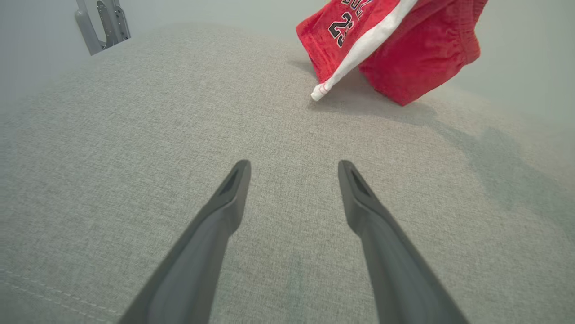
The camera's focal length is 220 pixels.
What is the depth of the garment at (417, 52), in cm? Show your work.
Real size ≈ 17.7 cm
Edges: (307, 52), (479, 52)
Size in pixels = 479 - 307 = 172 px
Distance from the camera = focal length × real size / size in pixels = 220 × 17.7 / 172 = 22.6 cm
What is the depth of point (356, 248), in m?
0.156
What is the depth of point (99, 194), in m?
0.149
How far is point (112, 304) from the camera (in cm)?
11.7
